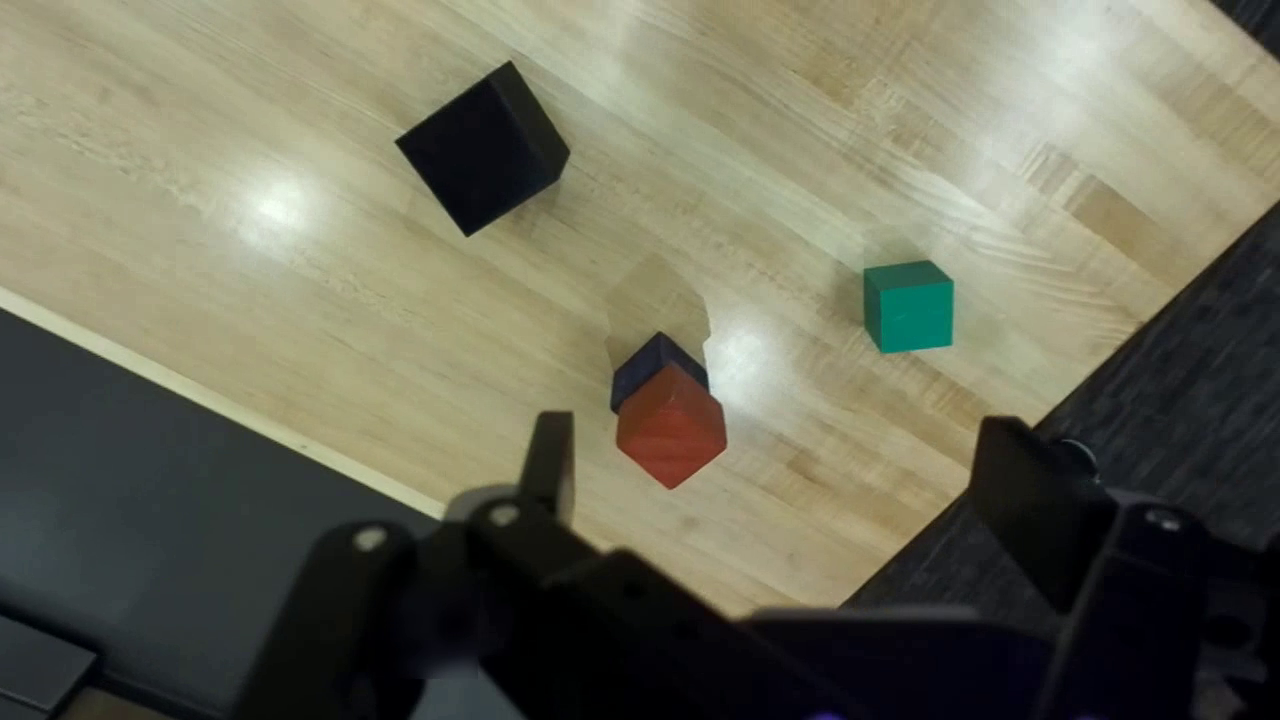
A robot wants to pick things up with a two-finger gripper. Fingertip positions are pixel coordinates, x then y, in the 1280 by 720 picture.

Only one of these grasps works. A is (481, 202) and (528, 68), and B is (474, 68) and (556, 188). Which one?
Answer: B

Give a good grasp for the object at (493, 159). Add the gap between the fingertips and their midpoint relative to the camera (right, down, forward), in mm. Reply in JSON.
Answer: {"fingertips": [[445, 86], [523, 210]], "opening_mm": 81, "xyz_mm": [-91, -123, 432]}

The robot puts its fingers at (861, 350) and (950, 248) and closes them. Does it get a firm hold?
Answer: Yes

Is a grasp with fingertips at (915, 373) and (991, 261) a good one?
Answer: No

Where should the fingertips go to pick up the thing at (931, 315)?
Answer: [[852, 311], [955, 295]]

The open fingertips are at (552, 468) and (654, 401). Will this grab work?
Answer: No

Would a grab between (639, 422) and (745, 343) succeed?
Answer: No

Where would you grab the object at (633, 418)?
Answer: [[609, 430], [734, 412]]

